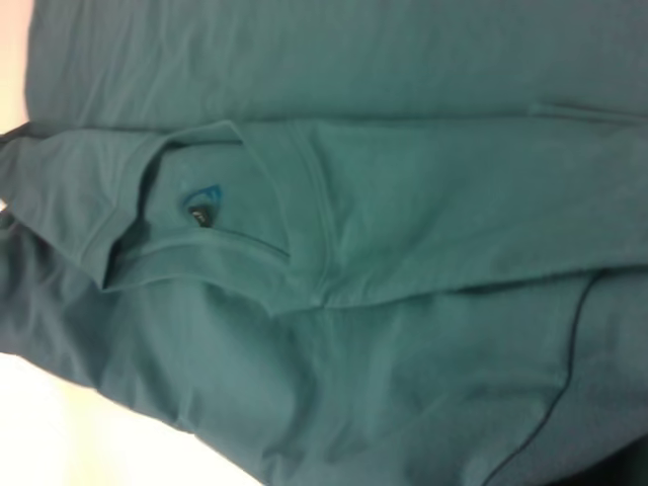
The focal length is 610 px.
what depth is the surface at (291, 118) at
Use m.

0.320

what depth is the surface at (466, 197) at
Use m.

0.255

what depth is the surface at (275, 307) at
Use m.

0.314

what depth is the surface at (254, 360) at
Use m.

0.312

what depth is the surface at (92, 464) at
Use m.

0.424

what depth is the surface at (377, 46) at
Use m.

0.288

